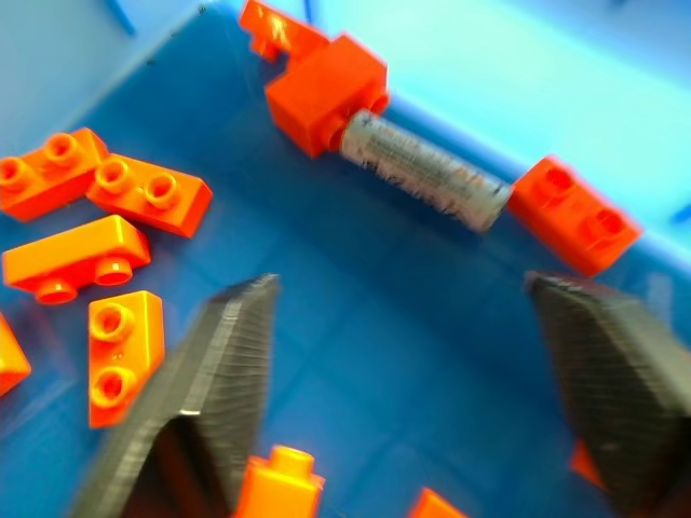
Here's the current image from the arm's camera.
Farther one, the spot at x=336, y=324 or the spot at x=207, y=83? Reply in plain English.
Out of the spot at x=336, y=324 and the spot at x=207, y=83, the one further from the camera is the spot at x=207, y=83.
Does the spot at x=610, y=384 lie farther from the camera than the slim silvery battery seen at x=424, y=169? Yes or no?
No
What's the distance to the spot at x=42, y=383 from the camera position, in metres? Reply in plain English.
The camera is separated from the spot at x=42, y=383 by 0.111 meters.
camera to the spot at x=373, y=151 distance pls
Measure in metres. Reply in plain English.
From the viewpoint of this photo, the spot at x=373, y=151 is 0.121 meters away.
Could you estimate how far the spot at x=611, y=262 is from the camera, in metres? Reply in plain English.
The range from the camera to the spot at x=611, y=262 is 0.107 meters.
